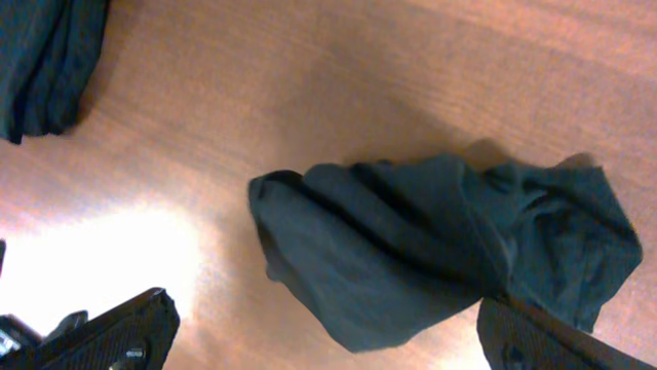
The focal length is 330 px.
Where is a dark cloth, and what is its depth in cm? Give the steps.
Location: (395, 241)
Endpoints: (268, 264), (633, 231)
Size in pixels = sqrt((633 - 268)^2 + (264 - 231)^2) = 366 px
Actual size ≈ 35.0 cm
Depth = focal length * actual size / size in pixels = 330 * 35.0 / 366 = 31.6 cm
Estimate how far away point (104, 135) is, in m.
0.451
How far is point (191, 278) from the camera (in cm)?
40.8
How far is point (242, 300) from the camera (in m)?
0.392
